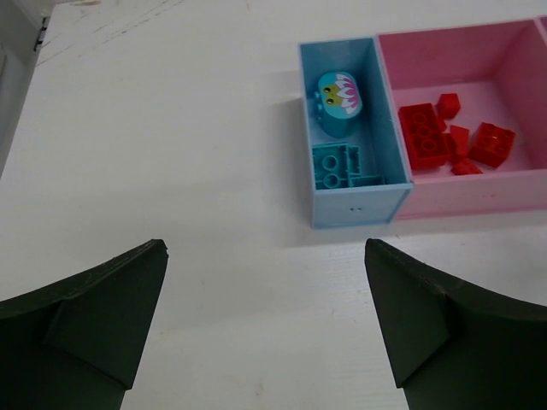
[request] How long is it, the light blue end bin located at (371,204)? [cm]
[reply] 17.7 cm
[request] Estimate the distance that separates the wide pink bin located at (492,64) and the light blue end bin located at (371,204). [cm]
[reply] 23.0 cm
